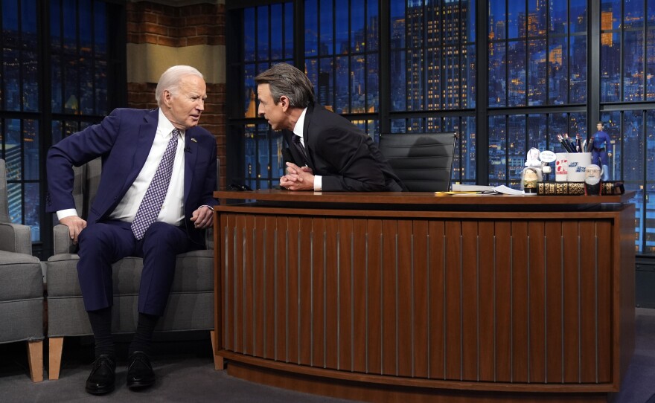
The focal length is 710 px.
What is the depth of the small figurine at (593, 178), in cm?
242.2
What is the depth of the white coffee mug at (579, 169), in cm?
254.3
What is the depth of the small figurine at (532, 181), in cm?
261.5
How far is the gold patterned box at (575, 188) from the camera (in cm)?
242.4
